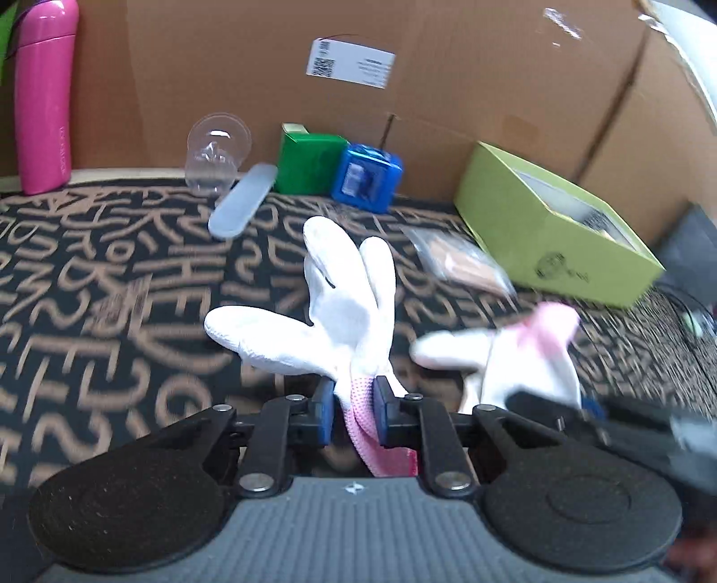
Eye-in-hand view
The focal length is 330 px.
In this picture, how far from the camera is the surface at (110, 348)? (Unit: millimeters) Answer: 143 mm.
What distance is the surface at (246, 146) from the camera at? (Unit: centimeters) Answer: 30.1 cm.
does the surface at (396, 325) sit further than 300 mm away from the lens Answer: No.
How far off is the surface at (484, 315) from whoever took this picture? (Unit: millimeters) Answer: 256 mm.
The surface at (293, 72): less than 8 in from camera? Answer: No.
